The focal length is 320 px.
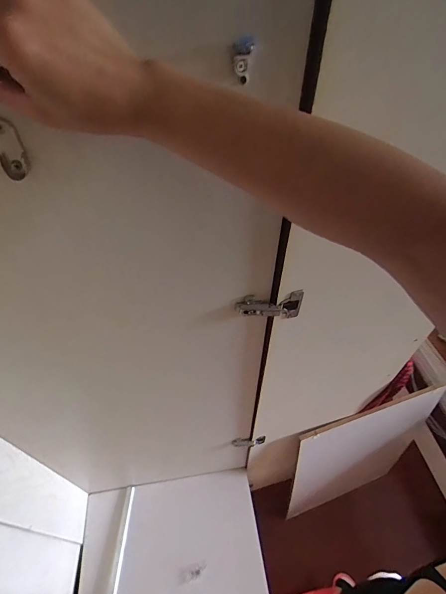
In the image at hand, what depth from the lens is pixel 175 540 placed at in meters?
1.01

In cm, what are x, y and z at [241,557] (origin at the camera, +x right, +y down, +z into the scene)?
(5.7, 82.2, 100.3)

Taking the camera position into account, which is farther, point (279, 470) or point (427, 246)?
point (279, 470)

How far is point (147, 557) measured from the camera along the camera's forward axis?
3.170ft

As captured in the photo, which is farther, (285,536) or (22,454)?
(285,536)

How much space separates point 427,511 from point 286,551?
2.235 feet

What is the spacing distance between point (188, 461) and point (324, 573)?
0.96 m

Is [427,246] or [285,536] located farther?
[285,536]

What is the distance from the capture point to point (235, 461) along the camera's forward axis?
3.685ft

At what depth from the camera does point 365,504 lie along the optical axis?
1552 mm

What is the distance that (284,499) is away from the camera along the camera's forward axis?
5.090 ft

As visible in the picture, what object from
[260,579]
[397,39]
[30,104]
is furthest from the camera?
[260,579]

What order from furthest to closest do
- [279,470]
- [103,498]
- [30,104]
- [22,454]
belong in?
[279,470]
[103,498]
[22,454]
[30,104]

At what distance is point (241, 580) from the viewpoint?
3.171ft

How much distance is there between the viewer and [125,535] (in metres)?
1.00

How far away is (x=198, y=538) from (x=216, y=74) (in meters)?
1.22

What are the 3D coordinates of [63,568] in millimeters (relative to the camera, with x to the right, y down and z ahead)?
(-449, 765, 895)

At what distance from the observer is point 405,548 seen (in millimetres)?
1460

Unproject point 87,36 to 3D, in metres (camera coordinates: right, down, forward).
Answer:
(-0.086, -0.166, 0.203)

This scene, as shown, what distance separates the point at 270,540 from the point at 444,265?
1734 millimetres

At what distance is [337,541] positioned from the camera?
151.7cm

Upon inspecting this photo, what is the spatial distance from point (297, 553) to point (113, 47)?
1925 millimetres

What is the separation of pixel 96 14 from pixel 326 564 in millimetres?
2002
